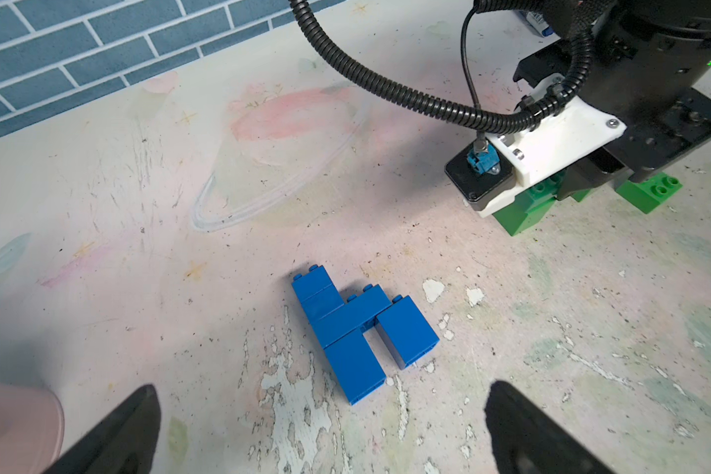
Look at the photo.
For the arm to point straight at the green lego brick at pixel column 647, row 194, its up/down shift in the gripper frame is 1.8 inches down.
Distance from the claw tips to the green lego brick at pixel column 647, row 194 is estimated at 14.3 inches.
